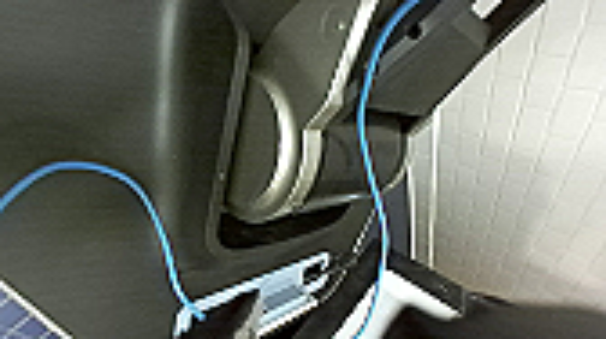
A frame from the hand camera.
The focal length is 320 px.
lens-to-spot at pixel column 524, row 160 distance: 1006 mm.
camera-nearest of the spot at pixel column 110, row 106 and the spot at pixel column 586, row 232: The spot at pixel column 110, row 106.
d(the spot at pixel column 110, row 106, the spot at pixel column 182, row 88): 47 mm.
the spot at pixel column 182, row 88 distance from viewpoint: 227 mm.
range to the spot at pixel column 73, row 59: 186 mm.
